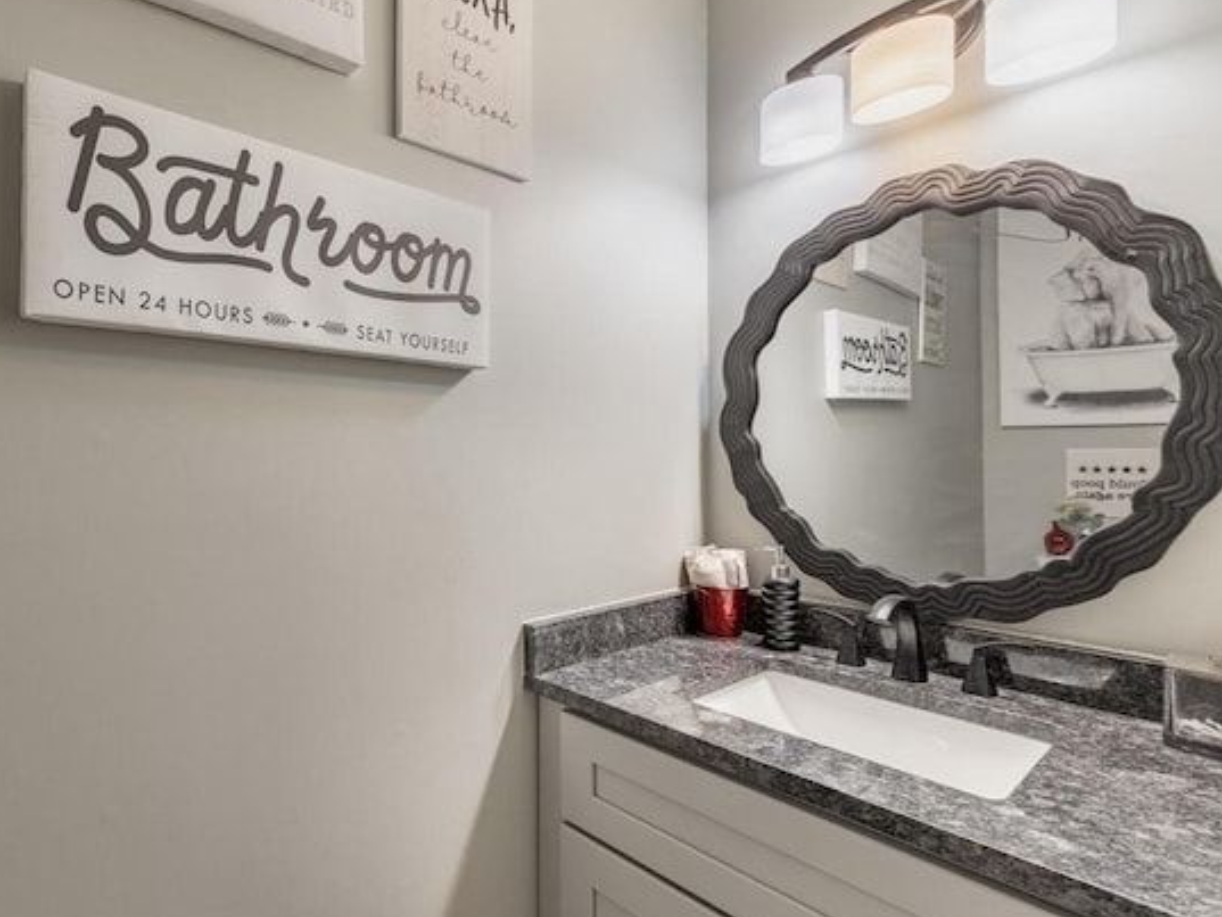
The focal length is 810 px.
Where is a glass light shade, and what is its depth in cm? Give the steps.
Pixel: (902, 69)
Opposite edges: (854, 112), (952, 23)
Size in pixels = √((952 − 854)² + (112 − 23)²) = 132 px
Physical size ≈ 18.0 cm
Depth = focal length × physical size ÷ size in pixels = 810 × 18.0 ÷ 132 = 110.5 cm
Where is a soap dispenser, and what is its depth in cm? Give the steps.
Pixel: (779, 604)
Opposite edges: (777, 547), (781, 649)
Size in pixels = √((781 − 777)² + (649 − 547)²) = 102 px
Physical size ≈ 15.7 cm
Depth = focal length × physical size ÷ size in pixels = 810 × 15.7 ÷ 102 = 124.7 cm
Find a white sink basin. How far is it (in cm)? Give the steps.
Pixel: (884, 731)
Opposite edges: (697, 699), (1029, 772)
Size in pixels = √((1029 − 697)² + (772 − 699)²) = 340 px
Physical size ≈ 43.0 cm
Depth = focal length × physical size ÷ size in pixels = 810 × 43.0 ÷ 340 = 102.4 cm
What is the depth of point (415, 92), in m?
1.004
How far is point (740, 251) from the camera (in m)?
1.385
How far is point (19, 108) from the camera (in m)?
0.759
